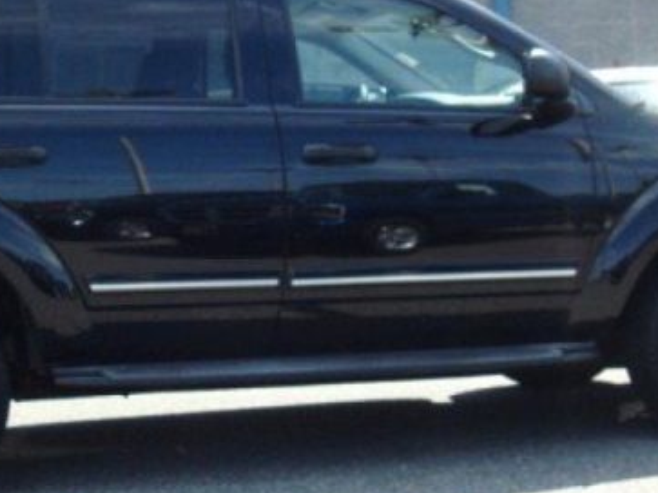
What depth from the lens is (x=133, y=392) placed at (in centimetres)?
682

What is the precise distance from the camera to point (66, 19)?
23.1 feet

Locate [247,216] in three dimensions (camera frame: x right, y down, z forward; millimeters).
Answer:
(-296, -109, 6971)

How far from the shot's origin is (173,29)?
281 inches

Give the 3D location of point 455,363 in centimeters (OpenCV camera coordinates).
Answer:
(47, 44, 720)

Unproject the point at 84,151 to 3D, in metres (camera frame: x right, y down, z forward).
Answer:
(-0.87, -0.34, 6.81)

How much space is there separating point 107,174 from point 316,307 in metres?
0.91

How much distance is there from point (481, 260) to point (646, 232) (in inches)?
26.3

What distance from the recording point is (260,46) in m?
7.16

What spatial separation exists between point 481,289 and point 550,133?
0.66 meters

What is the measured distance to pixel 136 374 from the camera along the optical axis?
22.5 feet

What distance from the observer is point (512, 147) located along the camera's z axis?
7.29m

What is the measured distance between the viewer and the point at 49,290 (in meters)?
6.76

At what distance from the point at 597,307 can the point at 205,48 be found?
1785mm

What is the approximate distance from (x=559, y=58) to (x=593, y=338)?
108 cm

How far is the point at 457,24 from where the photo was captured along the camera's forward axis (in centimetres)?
753

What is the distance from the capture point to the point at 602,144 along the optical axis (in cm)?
741

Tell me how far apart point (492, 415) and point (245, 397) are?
4.74 ft
